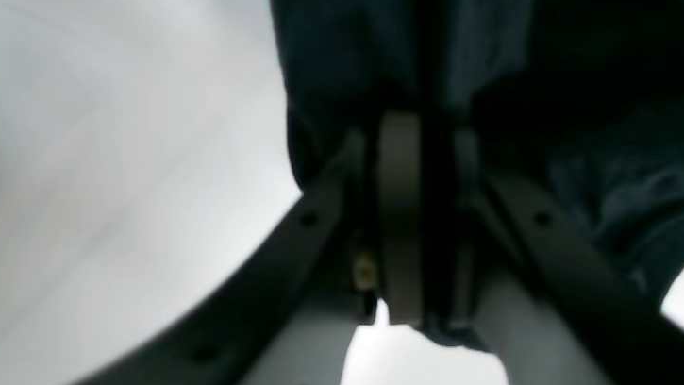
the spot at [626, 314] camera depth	2.4 in
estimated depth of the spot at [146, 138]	9.0 in
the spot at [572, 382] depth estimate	2.4 in
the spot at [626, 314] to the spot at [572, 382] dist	0.4 in
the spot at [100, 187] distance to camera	9.2 in
